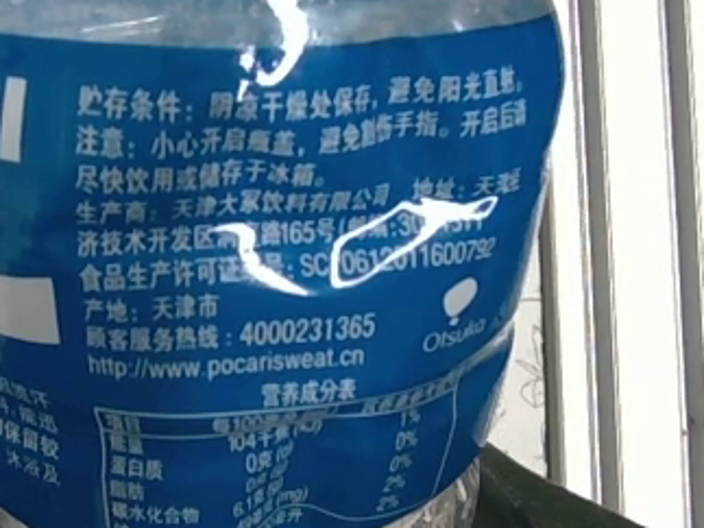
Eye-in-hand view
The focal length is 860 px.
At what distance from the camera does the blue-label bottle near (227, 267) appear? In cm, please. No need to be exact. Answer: 6 cm.
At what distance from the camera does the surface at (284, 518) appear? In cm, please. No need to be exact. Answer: 8 cm.
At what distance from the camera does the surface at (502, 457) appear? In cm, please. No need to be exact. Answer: 12 cm.
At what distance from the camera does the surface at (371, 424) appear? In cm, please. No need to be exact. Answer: 8 cm.
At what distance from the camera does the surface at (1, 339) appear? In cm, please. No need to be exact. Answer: 7 cm.
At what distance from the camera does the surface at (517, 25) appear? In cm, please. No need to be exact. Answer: 7 cm.
